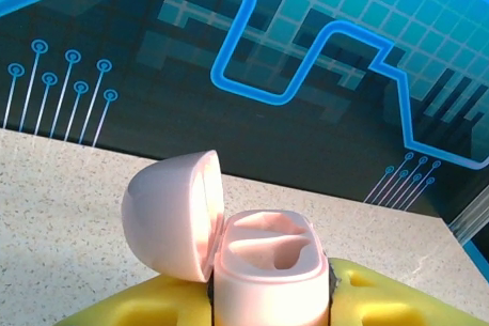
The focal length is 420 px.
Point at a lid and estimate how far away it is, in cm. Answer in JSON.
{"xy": [172, 206], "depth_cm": 6.7}
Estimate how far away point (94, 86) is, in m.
0.530
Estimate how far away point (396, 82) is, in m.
0.650
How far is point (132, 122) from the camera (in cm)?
57.7
